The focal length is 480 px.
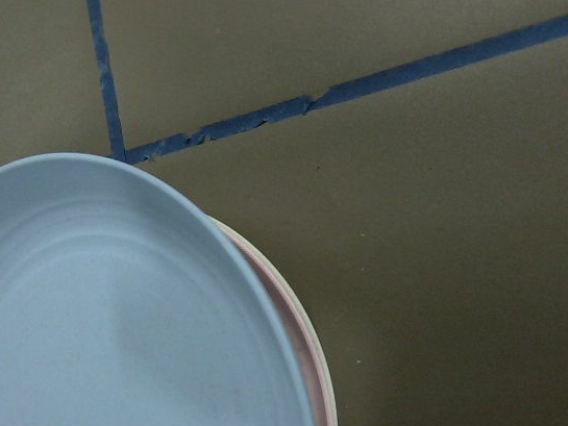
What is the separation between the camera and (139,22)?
0.30 metres

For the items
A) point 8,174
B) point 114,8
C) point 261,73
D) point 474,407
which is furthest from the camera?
point 114,8

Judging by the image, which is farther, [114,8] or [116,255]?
[114,8]

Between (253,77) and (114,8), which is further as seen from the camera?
(114,8)

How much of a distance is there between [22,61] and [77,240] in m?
0.19

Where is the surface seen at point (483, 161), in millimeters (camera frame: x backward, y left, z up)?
(-236, -96, 25)

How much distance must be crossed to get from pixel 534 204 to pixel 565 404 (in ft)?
0.30

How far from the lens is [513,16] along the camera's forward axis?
0.23 meters

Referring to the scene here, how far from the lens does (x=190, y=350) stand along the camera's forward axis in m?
0.20

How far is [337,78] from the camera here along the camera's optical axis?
260 mm

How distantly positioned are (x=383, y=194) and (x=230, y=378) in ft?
0.39

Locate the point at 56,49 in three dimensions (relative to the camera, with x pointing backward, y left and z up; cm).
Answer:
(-32.3, 15.3, 11.1)

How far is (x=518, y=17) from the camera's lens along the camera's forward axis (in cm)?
23.4

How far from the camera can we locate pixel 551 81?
228mm

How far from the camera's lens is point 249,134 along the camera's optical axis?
0.28 metres

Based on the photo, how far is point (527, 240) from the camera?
0.23 metres

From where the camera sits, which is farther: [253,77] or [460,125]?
[253,77]

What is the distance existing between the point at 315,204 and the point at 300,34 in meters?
0.10

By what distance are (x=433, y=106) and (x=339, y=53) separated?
0.06 meters

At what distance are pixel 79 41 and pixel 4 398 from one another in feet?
0.73

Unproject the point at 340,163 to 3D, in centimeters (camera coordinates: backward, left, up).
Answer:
(-25.7, -3.0, 2.7)

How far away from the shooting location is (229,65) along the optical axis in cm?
28.1

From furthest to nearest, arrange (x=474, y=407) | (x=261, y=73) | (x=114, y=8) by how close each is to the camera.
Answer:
(x=114, y=8) > (x=261, y=73) > (x=474, y=407)
